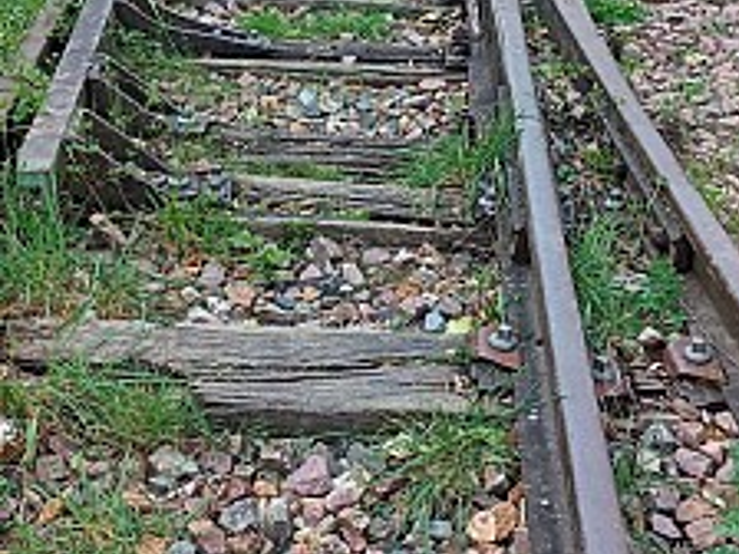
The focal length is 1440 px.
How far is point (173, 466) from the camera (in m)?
2.461
